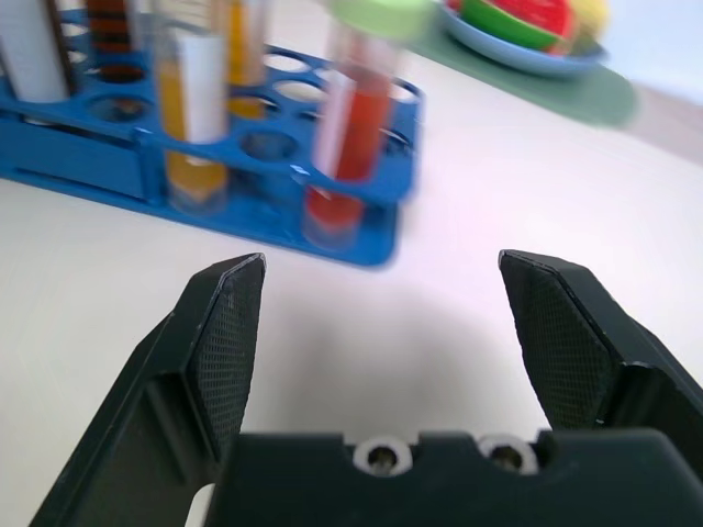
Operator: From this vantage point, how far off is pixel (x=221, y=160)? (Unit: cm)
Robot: I'd estimate 18.3 cm.
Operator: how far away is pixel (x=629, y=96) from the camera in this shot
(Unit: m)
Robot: Roughly 0.471 m.
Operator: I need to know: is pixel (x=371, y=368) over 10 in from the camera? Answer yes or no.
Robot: No
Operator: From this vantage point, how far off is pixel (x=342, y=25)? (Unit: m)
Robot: Somewhere near 0.146 m.
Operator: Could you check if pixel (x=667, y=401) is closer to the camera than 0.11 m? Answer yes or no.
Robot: Yes
